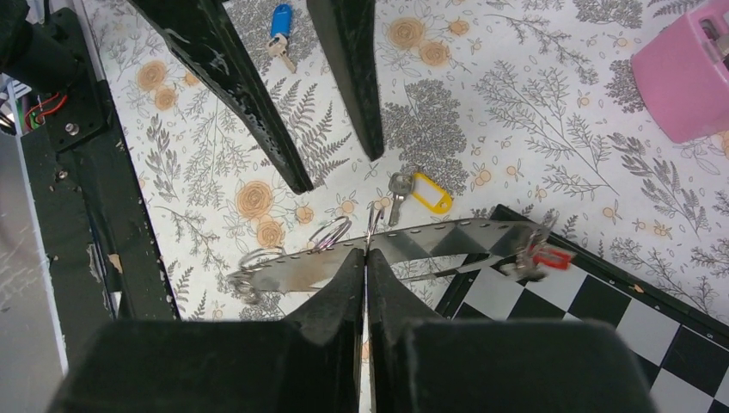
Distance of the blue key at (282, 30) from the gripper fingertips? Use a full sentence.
Measured from the fingertips, the blue key at (282, 30) is 14 inches away.
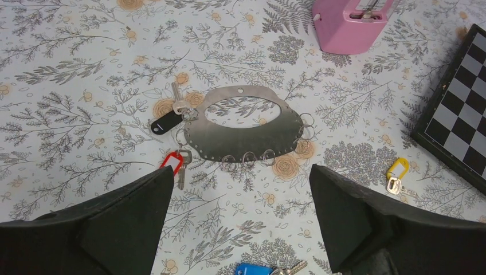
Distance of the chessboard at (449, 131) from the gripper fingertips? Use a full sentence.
Measured from the fingertips, the chessboard at (449, 131) is 16 inches away.
